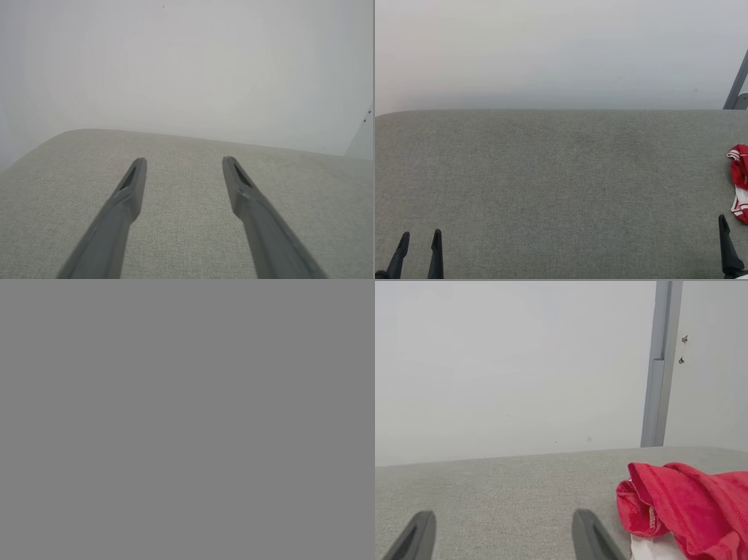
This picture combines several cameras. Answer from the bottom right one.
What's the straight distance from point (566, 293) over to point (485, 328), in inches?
Estimated: 5.8 in.
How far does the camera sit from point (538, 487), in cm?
38.3 cm, roughly.
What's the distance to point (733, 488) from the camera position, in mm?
294 mm.
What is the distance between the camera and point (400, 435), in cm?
I'd estimate 63.1 cm.
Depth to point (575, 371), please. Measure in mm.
649 mm.
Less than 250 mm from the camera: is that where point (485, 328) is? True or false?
False.
